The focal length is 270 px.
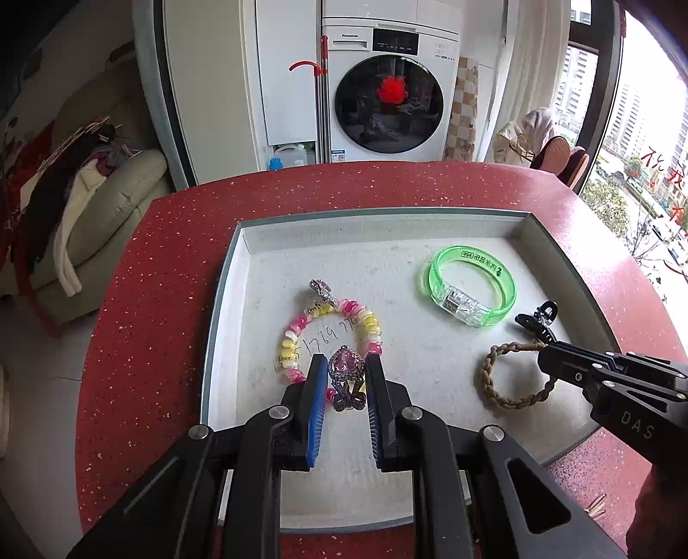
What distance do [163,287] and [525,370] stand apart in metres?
0.31

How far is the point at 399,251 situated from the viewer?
0.22m

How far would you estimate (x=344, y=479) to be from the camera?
0.386ft

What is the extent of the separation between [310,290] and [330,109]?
3.492 ft

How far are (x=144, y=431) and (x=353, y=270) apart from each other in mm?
205

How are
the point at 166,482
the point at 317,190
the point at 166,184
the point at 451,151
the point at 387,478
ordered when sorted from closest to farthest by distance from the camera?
the point at 166,482 < the point at 387,478 < the point at 317,190 < the point at 166,184 < the point at 451,151

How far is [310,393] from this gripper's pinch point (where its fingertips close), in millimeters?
48

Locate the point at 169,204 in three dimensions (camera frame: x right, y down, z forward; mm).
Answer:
(-249, -126, 298)

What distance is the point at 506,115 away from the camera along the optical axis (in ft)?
2.75

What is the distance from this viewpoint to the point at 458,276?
0.678 feet

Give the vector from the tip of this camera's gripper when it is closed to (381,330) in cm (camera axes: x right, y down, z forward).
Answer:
(2.3, -1.0, 4.5)

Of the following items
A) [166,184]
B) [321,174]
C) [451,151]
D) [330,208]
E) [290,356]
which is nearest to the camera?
[290,356]

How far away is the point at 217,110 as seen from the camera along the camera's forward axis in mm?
633

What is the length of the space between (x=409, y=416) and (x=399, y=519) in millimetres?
90

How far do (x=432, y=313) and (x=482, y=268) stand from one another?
2.92 inches

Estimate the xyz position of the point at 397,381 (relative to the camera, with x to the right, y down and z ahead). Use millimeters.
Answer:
(31, 53, 153)

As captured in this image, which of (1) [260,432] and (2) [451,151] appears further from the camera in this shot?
(2) [451,151]

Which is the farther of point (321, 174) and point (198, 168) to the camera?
point (198, 168)

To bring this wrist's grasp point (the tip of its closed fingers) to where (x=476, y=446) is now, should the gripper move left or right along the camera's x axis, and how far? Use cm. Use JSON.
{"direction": "right", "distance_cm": 3.8}

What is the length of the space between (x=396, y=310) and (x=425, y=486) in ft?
0.47

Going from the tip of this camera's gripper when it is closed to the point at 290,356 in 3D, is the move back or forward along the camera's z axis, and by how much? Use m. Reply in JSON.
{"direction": "forward", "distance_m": 0.024}

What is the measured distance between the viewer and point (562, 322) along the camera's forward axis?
17.8cm

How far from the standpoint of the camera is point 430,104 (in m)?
0.93

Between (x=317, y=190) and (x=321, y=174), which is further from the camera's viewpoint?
(x=321, y=174)

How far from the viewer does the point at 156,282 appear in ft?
0.69

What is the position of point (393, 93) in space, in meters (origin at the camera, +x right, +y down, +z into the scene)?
(0.197, -0.853, 0.884)

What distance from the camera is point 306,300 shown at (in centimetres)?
19.1
